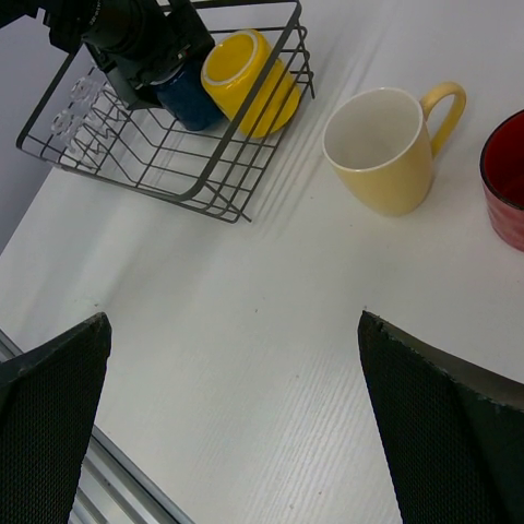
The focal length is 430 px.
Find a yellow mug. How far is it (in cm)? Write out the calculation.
Position in the image: (379, 147)
Edges: (335, 112), (434, 155)
Apparent size = sqrt((434 - 335)^2 + (155 - 112)^2) = 108 px
Actual size: about 9.0 cm
Depth = focal length * actual size / apparent size = 430 * 9.0 / 108 = 35.8 cm
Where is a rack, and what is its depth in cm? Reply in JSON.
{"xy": [207, 171], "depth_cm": 40.6}
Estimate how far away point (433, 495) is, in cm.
9.1
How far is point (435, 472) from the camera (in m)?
0.091
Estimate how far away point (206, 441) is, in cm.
42.1
